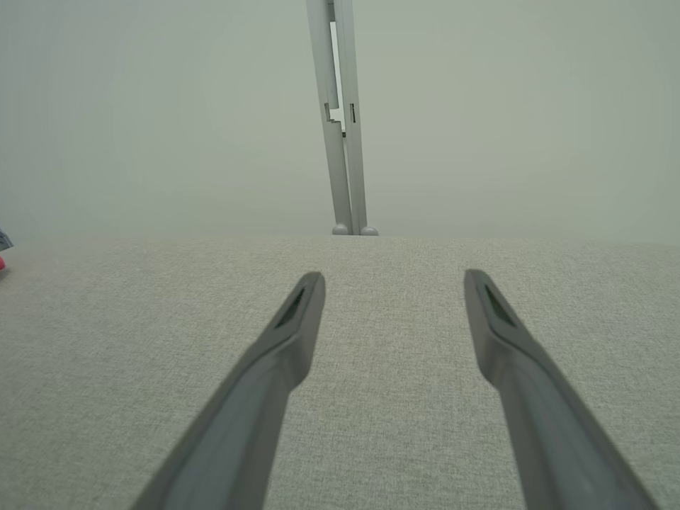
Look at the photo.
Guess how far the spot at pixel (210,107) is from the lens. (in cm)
The camera is 76.2 centimetres from the spot at pixel (210,107).

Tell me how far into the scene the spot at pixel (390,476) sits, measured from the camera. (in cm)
It's 19.7 centimetres away.

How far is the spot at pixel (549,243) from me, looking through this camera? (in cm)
The spot at pixel (549,243) sits about 41.5 centimetres away.

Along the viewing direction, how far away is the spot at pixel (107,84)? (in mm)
About 790 millimetres from the camera.

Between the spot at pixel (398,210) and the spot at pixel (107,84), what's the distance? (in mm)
Best guess: 684 millimetres.

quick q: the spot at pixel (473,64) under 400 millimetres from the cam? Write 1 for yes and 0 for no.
0

